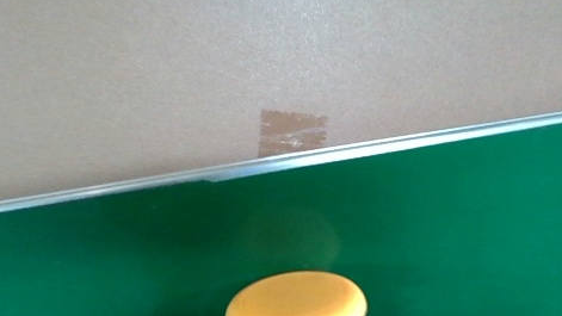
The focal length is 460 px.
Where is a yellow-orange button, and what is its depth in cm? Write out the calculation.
Position in the image: (289, 315)
Endpoints: (226, 315), (364, 315)
Size in pixels = 364 − 226 = 138 px
Physical size ≈ 3.9 cm
Depth = focal length × physical size / size in pixels = 460 × 3.9 / 138 = 13.0 cm
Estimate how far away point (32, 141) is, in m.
0.194
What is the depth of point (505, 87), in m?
0.210
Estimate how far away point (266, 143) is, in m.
0.204
